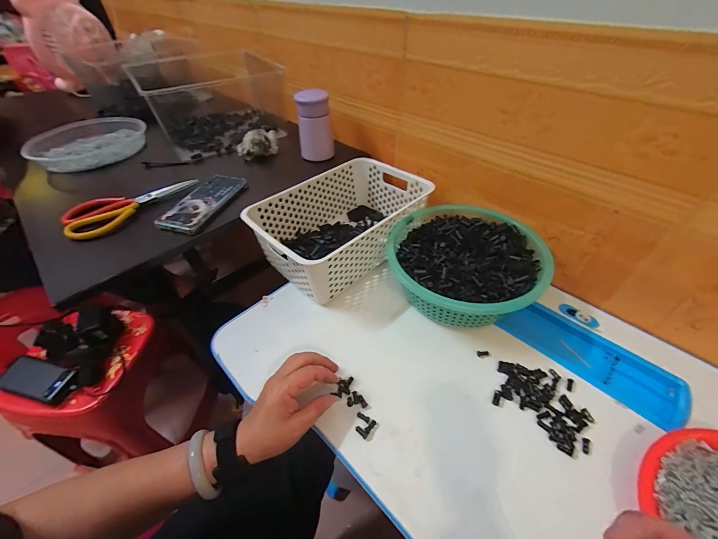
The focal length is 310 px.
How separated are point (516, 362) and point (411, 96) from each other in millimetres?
492

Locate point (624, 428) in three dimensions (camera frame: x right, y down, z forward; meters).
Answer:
(0.319, 0.191, 0.368)

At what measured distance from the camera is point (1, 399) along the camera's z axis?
0.668 meters

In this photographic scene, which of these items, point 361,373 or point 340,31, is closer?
point 361,373

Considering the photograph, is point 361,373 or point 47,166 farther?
point 47,166

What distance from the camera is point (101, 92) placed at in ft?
3.579

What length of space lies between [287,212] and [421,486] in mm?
485

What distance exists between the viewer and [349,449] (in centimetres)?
36.1

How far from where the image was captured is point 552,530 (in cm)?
29.6

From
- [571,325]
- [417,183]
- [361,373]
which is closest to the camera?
[361,373]

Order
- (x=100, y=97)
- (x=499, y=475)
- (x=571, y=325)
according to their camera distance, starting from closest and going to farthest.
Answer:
1. (x=499, y=475)
2. (x=571, y=325)
3. (x=100, y=97)

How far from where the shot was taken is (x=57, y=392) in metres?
0.651

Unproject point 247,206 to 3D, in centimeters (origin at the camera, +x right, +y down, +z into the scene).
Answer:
(-19.5, -11.0, 53.9)

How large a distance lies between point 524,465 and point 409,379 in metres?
0.158

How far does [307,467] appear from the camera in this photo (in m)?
0.484

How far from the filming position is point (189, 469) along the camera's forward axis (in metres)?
0.331

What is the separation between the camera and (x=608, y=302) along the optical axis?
48.9 cm

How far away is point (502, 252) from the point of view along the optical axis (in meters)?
0.489

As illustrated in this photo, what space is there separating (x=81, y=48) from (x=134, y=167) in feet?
2.758

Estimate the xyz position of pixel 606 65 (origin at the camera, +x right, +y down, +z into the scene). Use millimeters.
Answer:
(287, -235, 355)

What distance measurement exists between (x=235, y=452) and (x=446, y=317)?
312 mm

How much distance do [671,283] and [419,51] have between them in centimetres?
51.0
